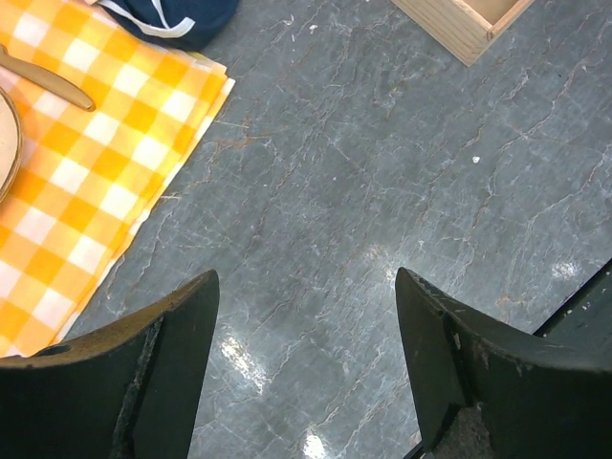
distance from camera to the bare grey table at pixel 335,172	34.2 cm
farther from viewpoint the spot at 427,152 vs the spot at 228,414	the spot at 427,152
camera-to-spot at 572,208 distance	34.9 cm
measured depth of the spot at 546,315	33.2 cm
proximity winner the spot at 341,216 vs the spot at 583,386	the spot at 583,386
